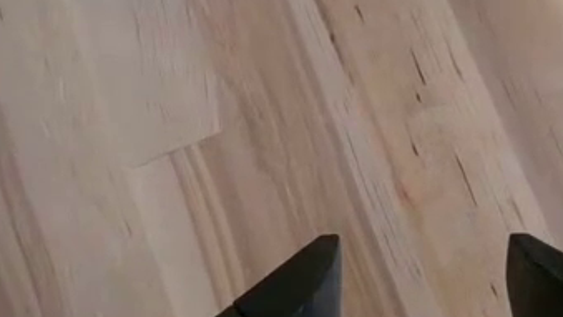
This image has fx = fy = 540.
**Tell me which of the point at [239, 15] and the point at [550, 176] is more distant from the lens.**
the point at [239, 15]

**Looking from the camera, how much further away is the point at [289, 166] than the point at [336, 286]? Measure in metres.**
0.102 m

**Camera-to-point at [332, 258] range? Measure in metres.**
0.095 m

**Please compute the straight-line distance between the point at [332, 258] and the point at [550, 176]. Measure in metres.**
0.122 m

